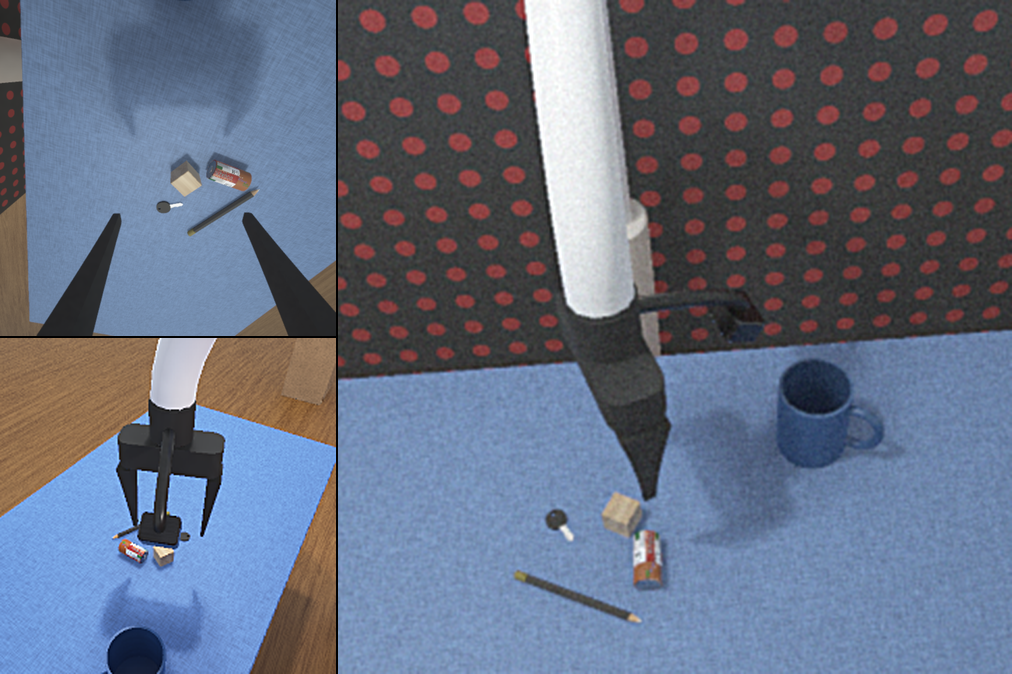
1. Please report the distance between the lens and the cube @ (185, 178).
21.8cm
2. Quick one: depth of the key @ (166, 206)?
27.2cm
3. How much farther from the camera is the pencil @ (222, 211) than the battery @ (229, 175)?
5.2cm
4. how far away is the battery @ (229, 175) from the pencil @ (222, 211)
7.7cm
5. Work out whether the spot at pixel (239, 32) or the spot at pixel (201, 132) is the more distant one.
The spot at pixel (201, 132)
